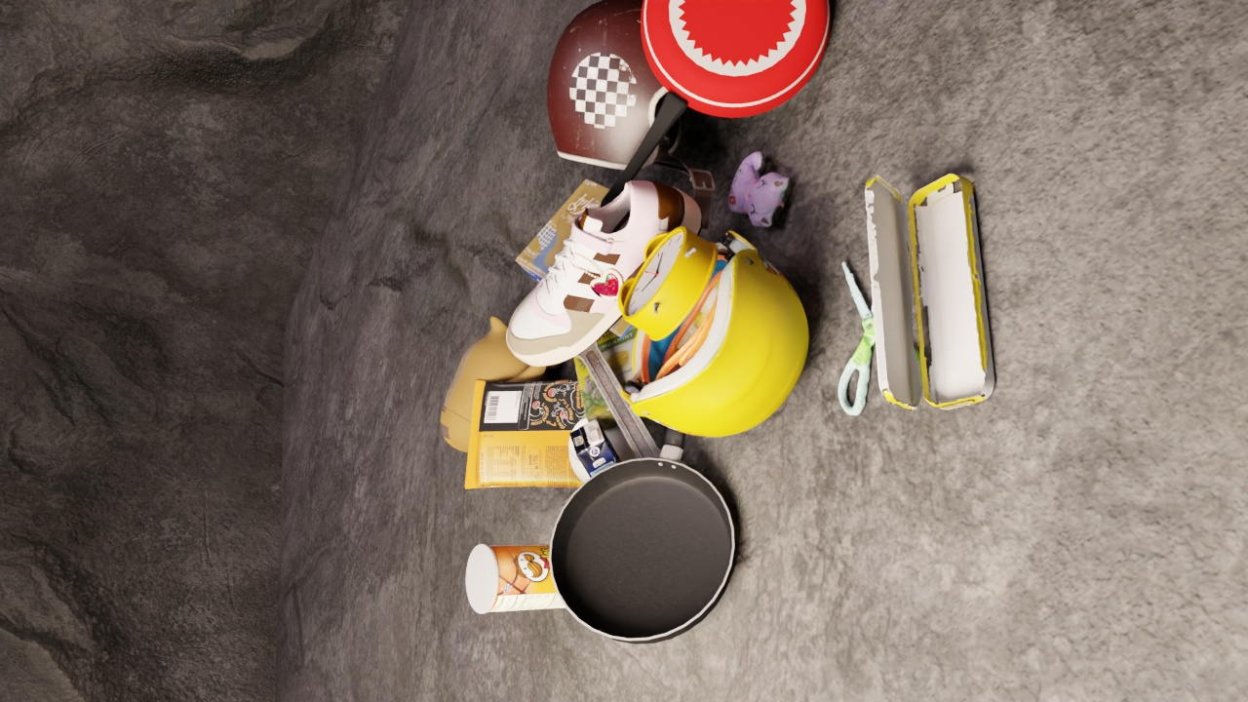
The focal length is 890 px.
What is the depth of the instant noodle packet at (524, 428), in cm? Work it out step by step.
Opposite edges: (472, 418), (584, 418)
Real size parallel to the image plane ≈ 16.0 cm
Size in pixels = 584 - 472 = 112 px
Distance from the camera = focal length * real size / size in pixels = 890 * 16.0 / 112 = 127.1 cm
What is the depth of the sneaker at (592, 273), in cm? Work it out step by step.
Opposite edges: (675, 187), (517, 358)
Real size parallel to the image plane ≈ 26.8 cm
Size in pixels = sqrt((675 - 517)^2 + (358 - 187)^2) = 233 px
Distance from the camera = focal length * real size / size in pixels = 890 * 26.8 / 233 = 102.4 cm
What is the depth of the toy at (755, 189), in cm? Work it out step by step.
Opposite edges: (763, 154), (729, 209)
Real size parallel to the image plane ≈ 7.4 cm
Size in pixels = sqrt((763 - 729)^2 + (209 - 154)^2) = 65 px
Distance from the camera = focal length * real size / size in pixels = 890 * 7.4 / 65 = 101.3 cm
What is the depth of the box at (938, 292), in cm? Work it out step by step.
Opposite edges: (927, 184), (945, 410)
Real size parallel to the image plane ≈ 19.3 cm
Size in pixels = sqrt((945 - 927)^2 + (410 - 184)^2) = 227 px
Distance from the camera = focal length * real size / size in pixels = 890 * 19.3 / 227 = 75.7 cm
